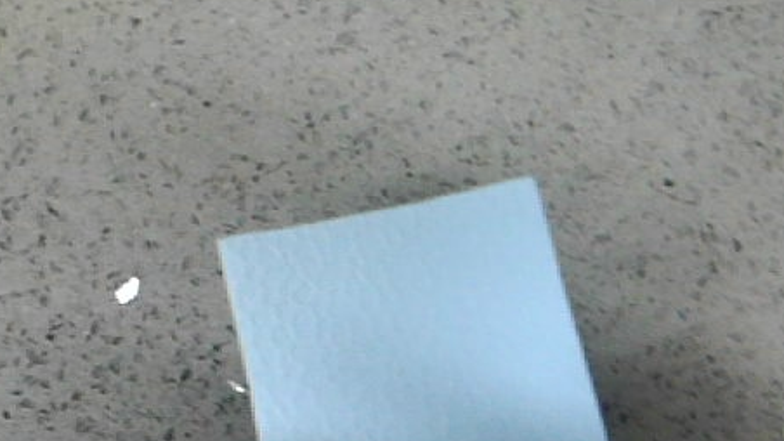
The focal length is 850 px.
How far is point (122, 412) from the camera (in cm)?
19.8
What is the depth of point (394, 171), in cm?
21.8
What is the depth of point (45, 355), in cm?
19.8
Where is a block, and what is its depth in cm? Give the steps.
Pixel: (420, 388)
Opposite edges: (254, 411), (578, 342)
Apparent size = √((578 − 254)² + (411 − 342)²) = 331 px
Real size ≈ 5.8 cm
Depth = focal length × real size ÷ apparent size = 850 × 5.8 ÷ 331 = 14.9 cm
